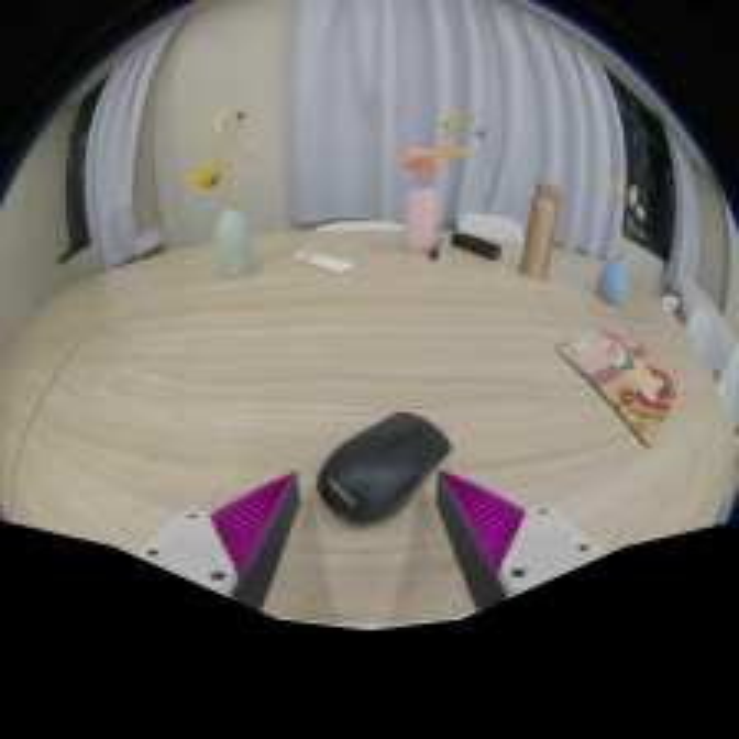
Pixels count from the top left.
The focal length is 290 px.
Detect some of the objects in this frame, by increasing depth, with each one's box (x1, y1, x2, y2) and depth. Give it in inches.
- black computer mouse: [317, 412, 452, 525]; 7.0 in
- yellow flower: [191, 162, 221, 195]; 13.8 in
- light green vase: [214, 208, 254, 277]; 16.8 in
- pink flower: [402, 148, 439, 172]; 16.9 in
- brown bottle: [521, 181, 564, 280]; 17.6 in
- white remote control: [294, 251, 353, 274]; 19.8 in
- pink vase: [402, 188, 439, 251]; 21.4 in
- black case: [452, 231, 501, 261]; 23.1 in
- white chair: [459, 211, 525, 244]; 41.0 in

